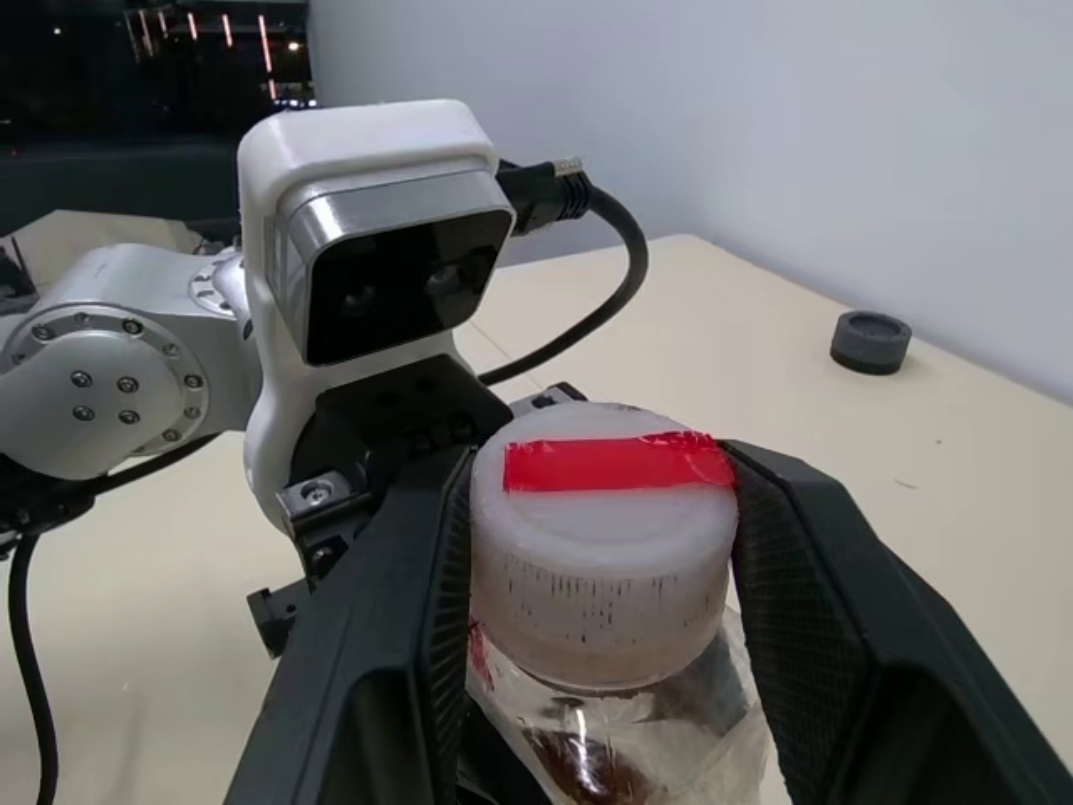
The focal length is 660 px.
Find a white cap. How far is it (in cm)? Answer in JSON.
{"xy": [597, 586], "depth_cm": 7.9}
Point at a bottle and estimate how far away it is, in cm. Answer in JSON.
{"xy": [609, 675], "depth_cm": 8.6}
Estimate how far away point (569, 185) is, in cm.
15.6
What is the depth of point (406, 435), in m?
0.145
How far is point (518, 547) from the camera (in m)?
0.082
